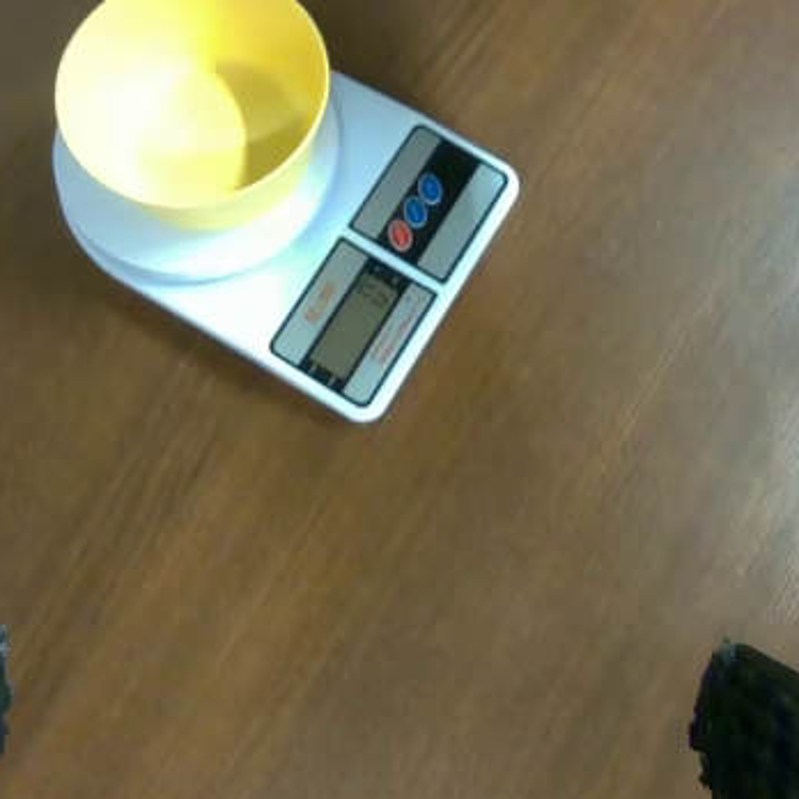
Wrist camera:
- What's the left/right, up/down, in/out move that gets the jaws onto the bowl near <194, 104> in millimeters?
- It needs 83 millimetres left, 48 millimetres up and 324 millimetres forward.
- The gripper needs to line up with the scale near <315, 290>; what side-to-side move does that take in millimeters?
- For the scale near <315, 290>: 23 millimetres left.
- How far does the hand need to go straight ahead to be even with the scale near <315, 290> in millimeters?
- That'd be 279 millimetres.
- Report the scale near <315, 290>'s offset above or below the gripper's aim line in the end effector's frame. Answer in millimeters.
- The up/down offset of the scale near <315, 290> from the tool axis, in the end effector's frame, is 33 millimetres down.
